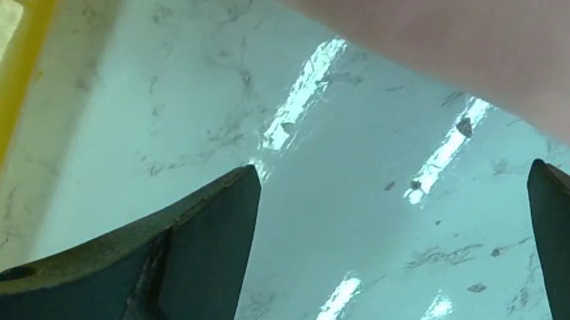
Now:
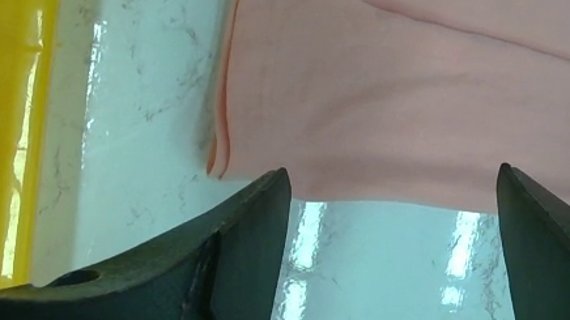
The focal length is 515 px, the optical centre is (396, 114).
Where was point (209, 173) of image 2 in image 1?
hidden
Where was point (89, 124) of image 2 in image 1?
[68, 165]
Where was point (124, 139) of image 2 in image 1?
[115, 190]
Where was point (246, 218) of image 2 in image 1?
on the gripper
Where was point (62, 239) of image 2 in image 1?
hidden
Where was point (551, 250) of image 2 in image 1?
on the gripper
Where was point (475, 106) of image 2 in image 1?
hidden
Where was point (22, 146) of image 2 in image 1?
out of view
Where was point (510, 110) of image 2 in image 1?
out of view
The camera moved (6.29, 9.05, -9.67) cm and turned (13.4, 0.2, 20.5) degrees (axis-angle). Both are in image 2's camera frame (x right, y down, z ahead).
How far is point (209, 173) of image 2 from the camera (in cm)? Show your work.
Same point in image 1: hidden, so can't triangulate
Depth: about 28.6 cm
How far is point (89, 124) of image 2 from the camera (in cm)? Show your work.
Same point in image 1: (68, 165)
Lens distortion: small
Corrected for the turn = (68, 165) rotated by (-13.4, -0.2, -20.5) degrees = (103, 415)
Parallax in y = 415 - 124 = 291 px
Pixels from centre = 415 - 114 = 301 px
Depth = (focal length * move down - pixels from centre * move ahead) / parallax = (515 * 9.05 - 301 * (-9.67)) / 291 = (4660.75 - (-2910.67)) / 291 = 7571.42 / 291 = 26.0 cm
